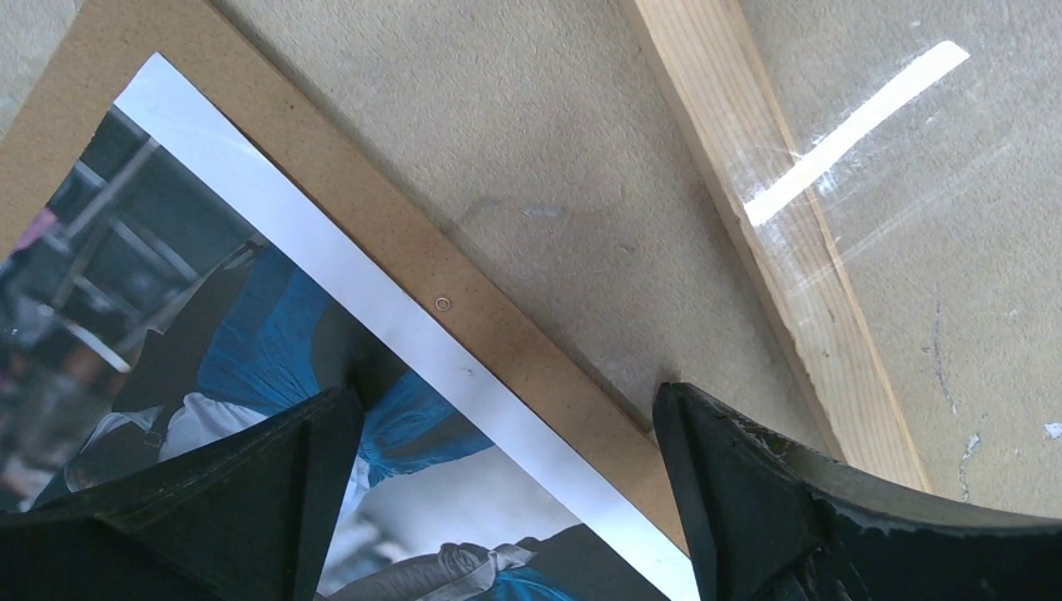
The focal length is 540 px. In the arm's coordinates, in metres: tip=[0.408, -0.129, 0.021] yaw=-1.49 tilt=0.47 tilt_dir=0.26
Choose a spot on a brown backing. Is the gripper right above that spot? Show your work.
Brown backing: pixel (123, 30)
Where the gripper would land: (511, 395)
Gap right in the image ~ -0.085 m
Gap up in the image ~ 0.090 m
Image right, in the arm's axes = (cos(yaw), sin(yaw)) = (cos(-1.49), sin(-1.49)) = (0.081, -0.997)
Image up, in the arm's axes = (-sin(yaw), cos(yaw)) = (0.997, 0.081)
Move = gap right * image right + gap up * image up = -0.085 * (0.081, -0.997) + 0.090 * (0.997, 0.081) = (0.083, 0.092) m
Goal = tip + move = (0.408, -0.129) + (0.083, 0.092) = (0.491, -0.037) m
Length of the move = sqrt(0.083**2 + 0.092**2) = 0.124 m
Lined up (within 0.02 m)? 0.124 >= 0.02, so no
